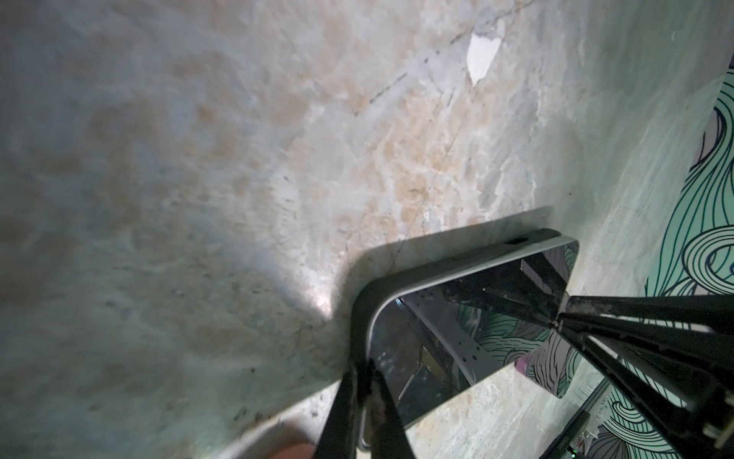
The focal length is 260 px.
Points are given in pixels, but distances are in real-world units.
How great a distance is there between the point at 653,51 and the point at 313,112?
0.275 m

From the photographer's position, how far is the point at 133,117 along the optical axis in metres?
0.050

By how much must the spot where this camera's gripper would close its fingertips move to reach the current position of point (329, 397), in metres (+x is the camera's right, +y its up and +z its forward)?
(-0.012, -0.007, 0.006)

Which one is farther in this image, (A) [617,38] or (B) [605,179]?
(B) [605,179]

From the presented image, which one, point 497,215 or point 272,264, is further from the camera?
point 497,215

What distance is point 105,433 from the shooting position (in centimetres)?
6.1

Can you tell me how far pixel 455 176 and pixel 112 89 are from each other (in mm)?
104

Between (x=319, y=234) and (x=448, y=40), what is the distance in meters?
0.075

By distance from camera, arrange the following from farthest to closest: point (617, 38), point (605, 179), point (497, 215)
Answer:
point (605, 179) > point (617, 38) > point (497, 215)

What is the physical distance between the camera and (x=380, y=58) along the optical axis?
75 millimetres

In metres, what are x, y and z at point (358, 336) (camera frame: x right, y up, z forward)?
(-0.001, -0.033, 0.090)

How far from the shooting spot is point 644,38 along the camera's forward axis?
0.572ft

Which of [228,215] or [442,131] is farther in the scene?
[442,131]

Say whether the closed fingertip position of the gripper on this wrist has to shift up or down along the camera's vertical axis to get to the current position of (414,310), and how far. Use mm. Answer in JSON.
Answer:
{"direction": "up", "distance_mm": 25}

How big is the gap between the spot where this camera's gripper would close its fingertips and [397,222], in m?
0.057

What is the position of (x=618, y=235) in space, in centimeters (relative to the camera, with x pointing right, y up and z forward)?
(27.3, 0.1, 27.2)

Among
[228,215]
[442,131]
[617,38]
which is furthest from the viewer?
[617,38]

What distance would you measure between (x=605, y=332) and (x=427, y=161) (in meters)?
0.151

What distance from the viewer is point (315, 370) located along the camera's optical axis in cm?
9.2

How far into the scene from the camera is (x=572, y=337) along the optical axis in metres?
0.164

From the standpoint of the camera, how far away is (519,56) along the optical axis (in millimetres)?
109

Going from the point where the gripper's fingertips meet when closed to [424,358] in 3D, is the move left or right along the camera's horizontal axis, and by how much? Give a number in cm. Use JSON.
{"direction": "right", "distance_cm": 2.7}

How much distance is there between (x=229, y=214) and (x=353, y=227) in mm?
37

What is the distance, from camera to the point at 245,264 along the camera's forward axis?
6.9 centimetres

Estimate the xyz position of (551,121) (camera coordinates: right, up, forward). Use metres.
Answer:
(0.102, 0.057, 0.137)

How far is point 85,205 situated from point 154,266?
0.016 metres

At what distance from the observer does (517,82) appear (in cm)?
11.2
